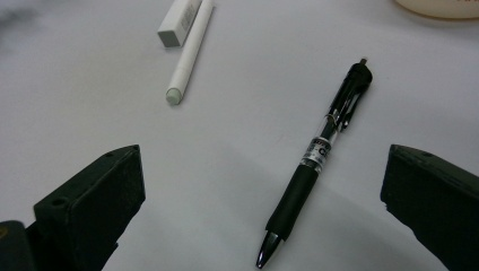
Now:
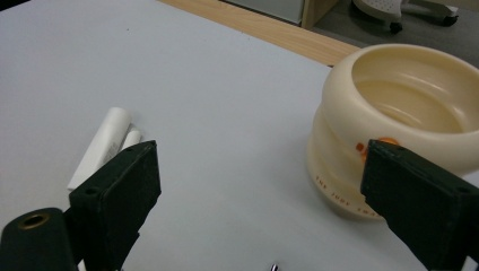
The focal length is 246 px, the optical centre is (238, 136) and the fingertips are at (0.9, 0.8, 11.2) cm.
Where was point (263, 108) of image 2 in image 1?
out of view
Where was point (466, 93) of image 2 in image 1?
out of view
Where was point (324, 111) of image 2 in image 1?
out of view
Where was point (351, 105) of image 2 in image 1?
out of view
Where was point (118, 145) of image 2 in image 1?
[194, 8]
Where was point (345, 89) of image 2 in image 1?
out of view
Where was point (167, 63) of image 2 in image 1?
out of view
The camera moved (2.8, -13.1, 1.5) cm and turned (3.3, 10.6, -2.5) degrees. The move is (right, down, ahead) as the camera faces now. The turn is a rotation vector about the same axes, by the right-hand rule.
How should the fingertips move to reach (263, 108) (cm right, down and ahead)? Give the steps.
In image 1: out of view, so can't triangulate
Depth ~ 27.4 cm
Right of the camera = (x - centre x) * depth / focal length = (263 - 238) * 27.4 / 246 = 2.8 cm
Down from the camera = (y - centre y) * depth / focal length = (108 - 136) * 27.4 / 246 = -3.1 cm
Offset = (right, down, depth) - fingertips = (2.8, -3.1, 27.4) - (0.9, 0.8, 11.2) = (1.9, -3.9, 16.2) cm
Between the fingers? no
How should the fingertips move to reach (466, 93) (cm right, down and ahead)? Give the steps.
In image 1: out of view, so can't triangulate
Depth ~ 16.3 cm
Right of the camera = (x - centre x) * depth / focal length = (466 - 238) * 16.3 / 246 = 15.1 cm
Down from the camera = (y - centre y) * depth / focal length = (93 - 136) * 16.3 / 246 = -2.8 cm
Offset = (right, down, depth) - fingertips = (15.1, -2.8, 16.3) - (0.9, 0.8, 11.2) = (14.2, -3.6, 5.1) cm
Between the fingers? no
